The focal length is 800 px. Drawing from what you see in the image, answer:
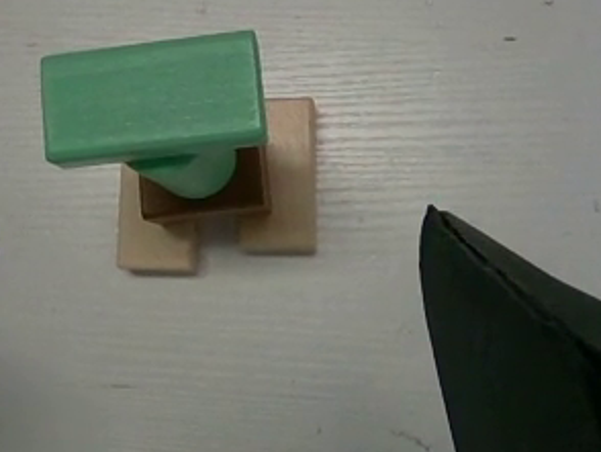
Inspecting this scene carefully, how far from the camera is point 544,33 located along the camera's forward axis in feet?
1.058

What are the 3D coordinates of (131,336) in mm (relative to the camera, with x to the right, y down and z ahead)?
(-68, 44, 323)

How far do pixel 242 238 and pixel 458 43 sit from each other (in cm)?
11.8

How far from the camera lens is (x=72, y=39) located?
1.096ft

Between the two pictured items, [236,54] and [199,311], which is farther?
[199,311]

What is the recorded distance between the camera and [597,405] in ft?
0.270

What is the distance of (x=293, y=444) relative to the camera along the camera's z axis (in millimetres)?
317

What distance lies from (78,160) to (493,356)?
0.135 m

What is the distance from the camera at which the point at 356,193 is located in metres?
0.323

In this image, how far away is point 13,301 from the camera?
0.327 meters

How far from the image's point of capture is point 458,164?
0.321m

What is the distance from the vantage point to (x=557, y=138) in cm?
31.9

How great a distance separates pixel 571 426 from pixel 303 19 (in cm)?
26.4

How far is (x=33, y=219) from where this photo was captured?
1.080 ft

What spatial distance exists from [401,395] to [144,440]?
102mm

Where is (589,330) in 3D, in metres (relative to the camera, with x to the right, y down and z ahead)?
(0.032, 0.011, 0.094)

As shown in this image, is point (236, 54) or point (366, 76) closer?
point (236, 54)

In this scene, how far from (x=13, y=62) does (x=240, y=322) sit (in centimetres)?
14.9

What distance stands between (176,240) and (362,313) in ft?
0.255

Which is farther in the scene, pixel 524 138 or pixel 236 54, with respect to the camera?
pixel 524 138

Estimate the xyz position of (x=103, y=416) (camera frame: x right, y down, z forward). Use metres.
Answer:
(-0.079, 0.075, 0.322)
